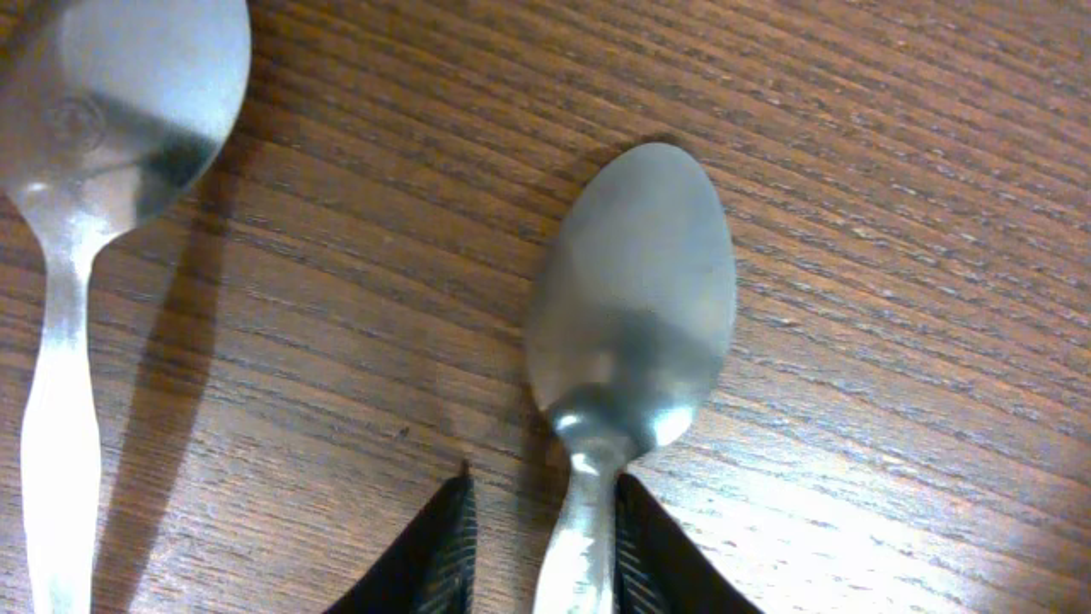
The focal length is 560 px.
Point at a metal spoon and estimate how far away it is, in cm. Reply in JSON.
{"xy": [631, 324], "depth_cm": 8.2}
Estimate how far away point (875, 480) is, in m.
0.097
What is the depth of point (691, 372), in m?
0.085
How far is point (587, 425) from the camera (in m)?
0.086
